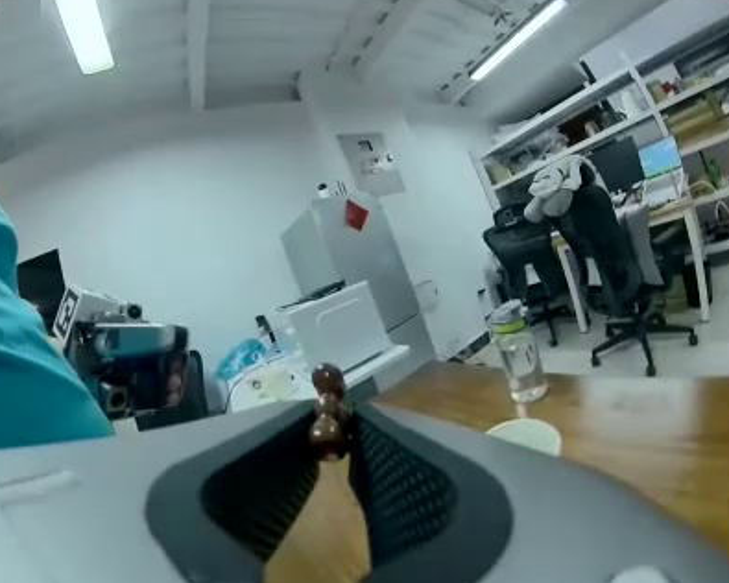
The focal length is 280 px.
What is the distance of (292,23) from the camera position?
221.0cm

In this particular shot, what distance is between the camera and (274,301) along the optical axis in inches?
104.63

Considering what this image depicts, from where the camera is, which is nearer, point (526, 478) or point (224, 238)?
point (526, 478)

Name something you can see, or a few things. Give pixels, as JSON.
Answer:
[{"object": "mug", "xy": [525, 436]}, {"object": "small wooden spoon", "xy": [318, 556]}]

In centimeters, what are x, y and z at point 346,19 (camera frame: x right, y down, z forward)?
(-16.2, -318.8, 241.3)

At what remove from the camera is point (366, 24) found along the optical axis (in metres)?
2.585

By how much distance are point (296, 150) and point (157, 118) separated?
5.592ft

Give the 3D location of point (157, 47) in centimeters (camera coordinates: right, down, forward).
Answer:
(-201.2, -238.6, 171.5)

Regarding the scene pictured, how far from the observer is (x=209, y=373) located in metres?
2.294

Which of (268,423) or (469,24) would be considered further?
(469,24)

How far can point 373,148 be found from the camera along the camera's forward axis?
10.977 feet

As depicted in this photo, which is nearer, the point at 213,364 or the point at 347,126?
the point at 213,364

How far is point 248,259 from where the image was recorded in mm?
2602

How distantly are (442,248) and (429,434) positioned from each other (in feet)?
12.056

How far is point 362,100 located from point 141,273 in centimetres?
352.5

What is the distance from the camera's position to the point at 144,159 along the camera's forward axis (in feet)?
7.352

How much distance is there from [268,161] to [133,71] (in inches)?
71.30

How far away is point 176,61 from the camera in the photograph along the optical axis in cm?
199.1
